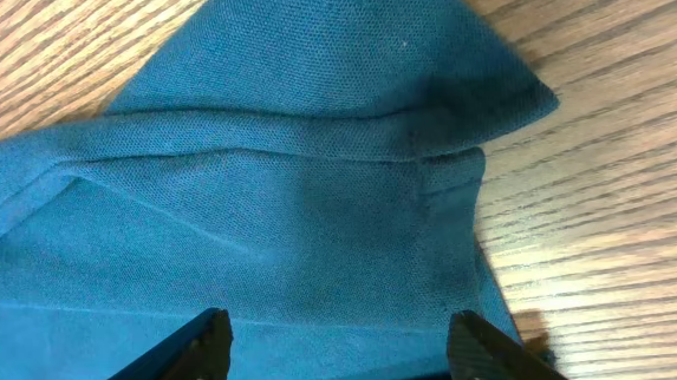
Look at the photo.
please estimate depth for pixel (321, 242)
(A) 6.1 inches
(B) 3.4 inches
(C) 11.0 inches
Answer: (A)
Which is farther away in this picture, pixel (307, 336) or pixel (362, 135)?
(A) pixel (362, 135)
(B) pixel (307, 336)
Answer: (B)
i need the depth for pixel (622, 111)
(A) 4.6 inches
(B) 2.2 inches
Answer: (A)
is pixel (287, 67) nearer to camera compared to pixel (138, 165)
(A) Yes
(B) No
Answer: (A)
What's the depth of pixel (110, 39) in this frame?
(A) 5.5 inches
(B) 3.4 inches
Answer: (A)
